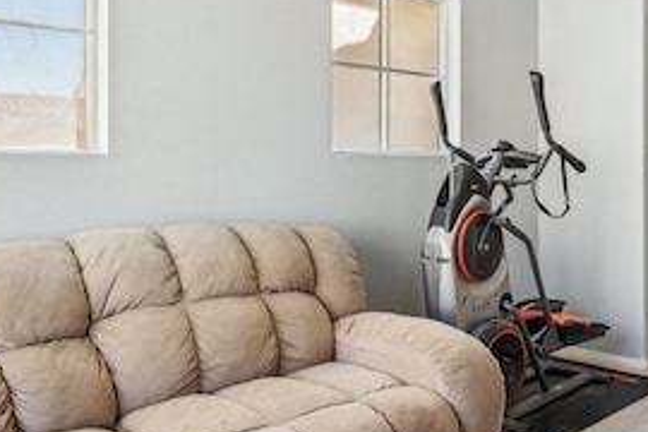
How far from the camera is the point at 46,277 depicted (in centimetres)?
239

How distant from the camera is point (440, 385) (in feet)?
7.66

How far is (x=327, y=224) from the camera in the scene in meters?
3.42

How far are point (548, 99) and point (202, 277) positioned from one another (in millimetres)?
2686

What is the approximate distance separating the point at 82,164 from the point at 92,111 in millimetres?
214

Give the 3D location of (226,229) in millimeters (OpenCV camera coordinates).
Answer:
(-338, 42, 2834)

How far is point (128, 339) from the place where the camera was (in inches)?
95.4

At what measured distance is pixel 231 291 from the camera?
268 centimetres

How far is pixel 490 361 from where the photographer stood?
2.42 m

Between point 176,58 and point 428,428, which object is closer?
point 428,428

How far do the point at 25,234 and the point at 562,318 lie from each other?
2.51m

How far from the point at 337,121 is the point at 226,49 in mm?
708

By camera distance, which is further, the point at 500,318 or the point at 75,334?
the point at 500,318

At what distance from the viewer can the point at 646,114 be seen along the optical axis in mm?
3875

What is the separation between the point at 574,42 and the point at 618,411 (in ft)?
7.29

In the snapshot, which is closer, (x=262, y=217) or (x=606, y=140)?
(x=262, y=217)

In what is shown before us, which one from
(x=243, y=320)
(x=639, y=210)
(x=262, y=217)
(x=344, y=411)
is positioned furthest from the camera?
(x=639, y=210)

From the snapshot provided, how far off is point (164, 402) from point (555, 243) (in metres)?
2.80

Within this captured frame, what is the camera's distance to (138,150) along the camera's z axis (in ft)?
9.33

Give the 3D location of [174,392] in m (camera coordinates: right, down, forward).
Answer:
(-0.44, 0.55, 2.44)

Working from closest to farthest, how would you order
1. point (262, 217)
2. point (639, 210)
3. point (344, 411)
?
point (344, 411)
point (262, 217)
point (639, 210)

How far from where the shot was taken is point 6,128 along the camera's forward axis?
2.68m

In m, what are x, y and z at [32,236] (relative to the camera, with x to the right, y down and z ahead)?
(-0.93, 0.06, 2.64)
